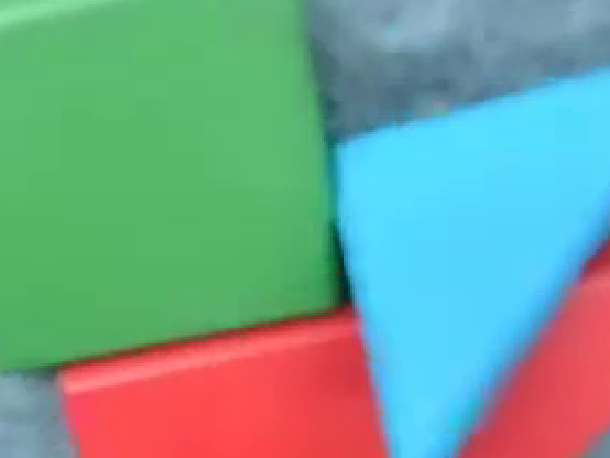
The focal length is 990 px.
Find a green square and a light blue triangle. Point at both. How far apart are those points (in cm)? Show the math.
Green square: at (115, 142), depth ≈ 8.8 cm
Light blue triangle: at (500, 256), depth ≈ 8.6 cm
Offset across the image ≈ 3.5 cm
Depth offset = 8.8 - 8.6 = 0.2 cm
Straight-line distance = sqrt(offset across the image^2 + depth offset^2) = sqrt(3.5^2 + 0.2^2) = 3.5 cm
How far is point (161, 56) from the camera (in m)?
0.085
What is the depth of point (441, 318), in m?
0.086
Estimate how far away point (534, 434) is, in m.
0.102
